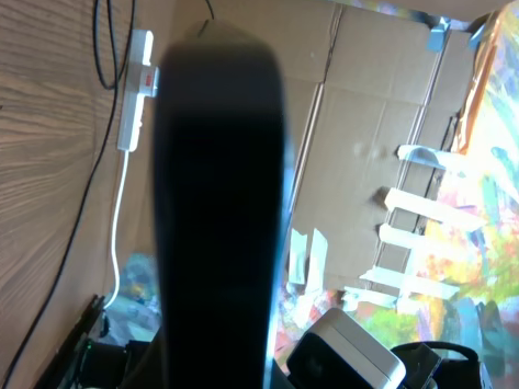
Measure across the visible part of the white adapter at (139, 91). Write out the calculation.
Physical size: about 20.4 cm
Edge pixels: (132, 151), (148, 31)
Size in the image = sqrt((148 - 132)^2 + (151 - 31)^2) = 121 px
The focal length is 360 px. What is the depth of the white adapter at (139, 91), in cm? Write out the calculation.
Distance = focal length * physical size / size in the image = 360 * 20.4 / 121 = 60.7 cm
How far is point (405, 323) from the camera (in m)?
1.21
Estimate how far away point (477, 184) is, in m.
1.10
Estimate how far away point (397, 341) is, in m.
1.23
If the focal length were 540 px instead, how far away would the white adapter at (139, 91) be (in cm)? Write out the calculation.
Distance = focal length * physical size / size in the image = 540 * 20.4 / 121 = 91.0 cm
